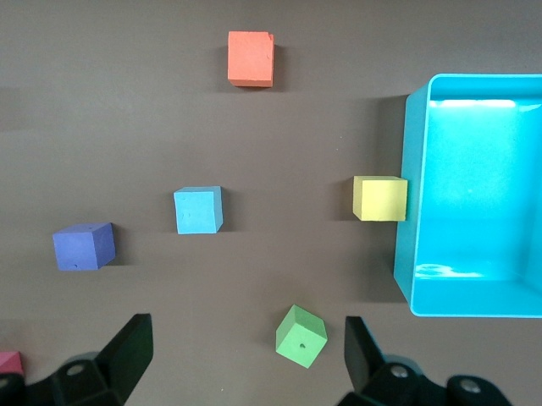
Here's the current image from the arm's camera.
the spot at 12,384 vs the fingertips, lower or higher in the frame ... Lower
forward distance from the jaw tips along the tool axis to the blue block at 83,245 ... 32.8 centimeters
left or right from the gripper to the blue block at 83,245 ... Left
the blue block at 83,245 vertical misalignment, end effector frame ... Down by 4.1 centimeters
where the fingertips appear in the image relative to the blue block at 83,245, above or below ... Below
